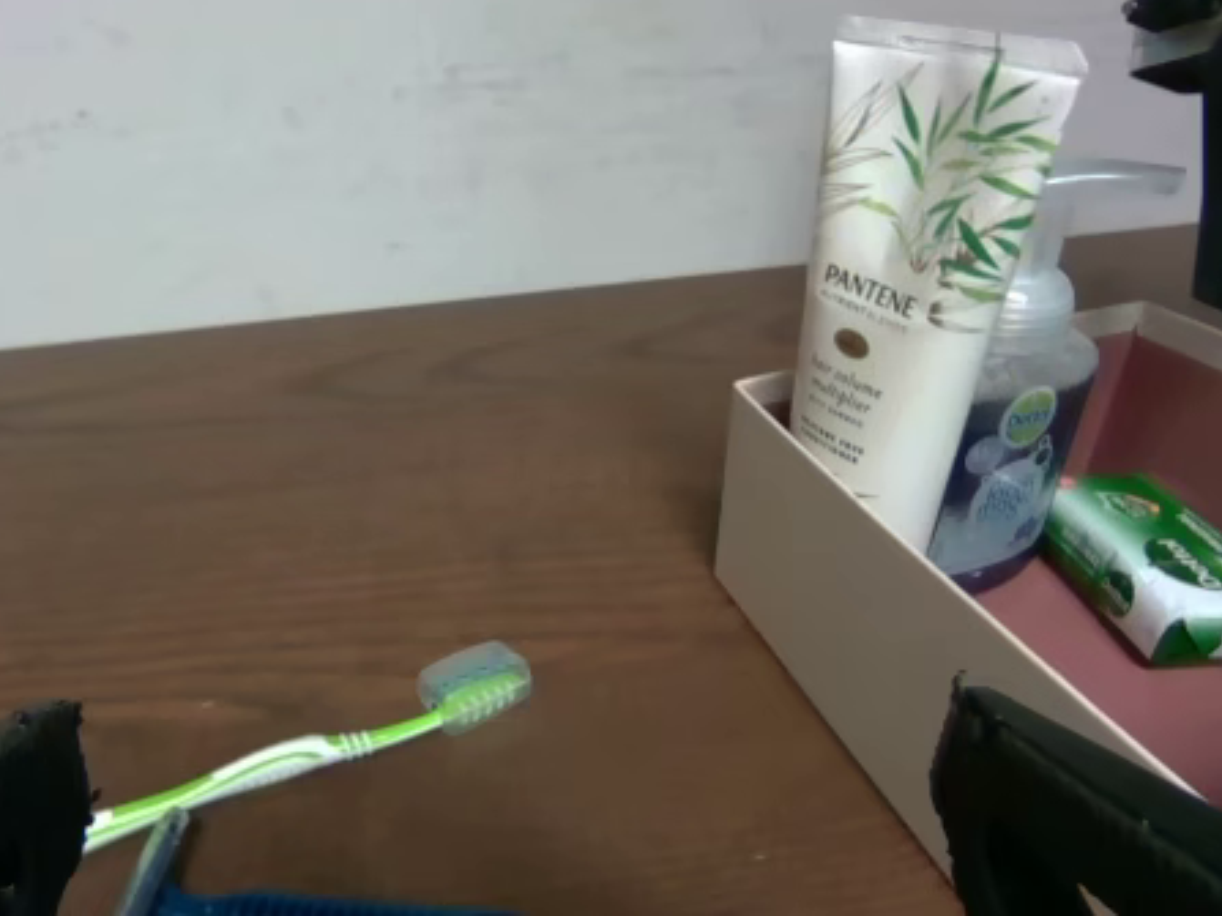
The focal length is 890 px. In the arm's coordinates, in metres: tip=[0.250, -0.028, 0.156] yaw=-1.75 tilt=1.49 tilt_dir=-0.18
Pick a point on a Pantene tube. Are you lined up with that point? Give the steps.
Pantene tube: pixel (952, 99)
Going straight down, the gripper lands: below the picture
Error right in the picture ≈ 0.128 m
Error up in the picture ≈ 0.193 m
Picture right, in the arm's axes = (cos(yaw), sin(yaw)) = (cos(-1.75), sin(-1.75)) = (-0.178, -0.984)
Picture up, in the arm's axes = (-sin(yaw), cos(yaw)) = (0.984, -0.178)
Move = error right × picture right + error up × picture up = 0.128 × (-0.178, -0.984) + 0.193 × (0.984, -0.178) = (0.167, -0.160) m
Goal = tip + move = (0.250, -0.028) + (0.167, -0.160) = (0.417, -0.188) m
Length of the move = √(0.167² + (-0.160)²) = 0.231 m
Lined up (within 0.02 m)? 0.231 ≥ 0.02, so no
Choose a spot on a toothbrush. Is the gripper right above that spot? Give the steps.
Toothbrush: pixel (477, 682)
Going straight down, the gripper lands: below the picture
Error right in the picture ≈ -0.010 m
Error up in the picture ≈ 0.162 m
Picture right, in the arm's axes = (cos(yaw), sin(yaw)) = (cos(-1.75), sin(-1.75)) = (-0.178, -0.984)
Picture up, in the arm's axes = (-sin(yaw), cos(yaw)) = (0.984, -0.178)
Move = error right × picture right + error up × picture up = -0.010 × (-0.178, -0.984) + 0.162 × (0.984, -0.178) = (0.161, -0.019) m
Goal = tip + move = (0.250, -0.028) + (0.161, -0.019) = (0.411, -0.047) m
Length of the move = √(0.161² + (-0.019)²) = 0.162 m
Lined up (within 0.02 m)? 0.162 ≥ 0.02, so no
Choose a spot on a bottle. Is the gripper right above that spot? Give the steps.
Bottle: pixel (1042, 356)
Going straight down, the gripper lands: below the picture
Error right in the picture ≈ 0.188 m
Error up in the picture ≈ 0.210 m
Picture right, in the arm's axes = (cos(yaw), sin(yaw)) = (cos(-1.75), sin(-1.75)) = (-0.178, -0.984)
Picture up, in the arm's axes = (-sin(yaw), cos(yaw)) = (0.984, -0.178)
Move = error right × picture right + error up × picture up = 0.188 × (-0.178, -0.984) + 0.210 × (0.984, -0.178) = (0.173, -0.222) m
Goal = tip + move = (0.250, -0.028) + (0.173, -0.222) = (0.423, -0.250) m
Length of the move = √(0.173² + (-0.222)²) = 0.281 m
Lined up (within 0.02 m)? 0.281 ≥ 0.02, so no
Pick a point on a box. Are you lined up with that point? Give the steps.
Box: pixel (1212, 414)
Going straight down, the gripper lands: below the picture
Error right in the picture ≈ 0.282 m
Error up in the picture ≈ 0.239 m
Picture right, in the arm's axes = (cos(yaw), sin(yaw)) = (cos(-1.75), sin(-1.75)) = (-0.178, -0.984)
Picture up, in the arm's axes = (-sin(yaw), cos(yaw)) = (0.984, -0.178)
Move = error right × picture right + error up × picture up = 0.282 × (-0.178, -0.984) + 0.239 × (0.984, -0.178) = (0.185, -0.320) m
Goal = tip + move = (0.250, -0.028) + (0.185, -0.320) = (0.435, -0.348) m
Length of the move = √(0.185² + (-0.320)²) = 0.370 m
Lined up (within 0.02 m)? 0.370 ≥ 0.02, so no
